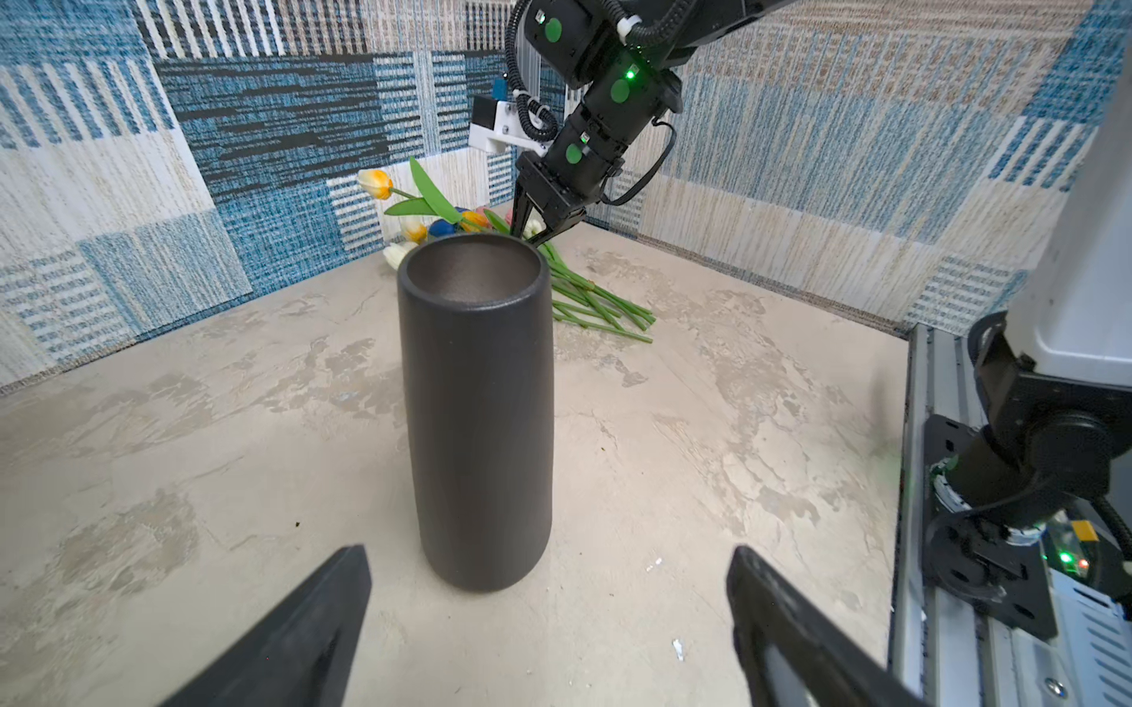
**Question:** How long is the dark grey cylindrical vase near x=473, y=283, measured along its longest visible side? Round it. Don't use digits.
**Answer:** Twenty-one centimetres

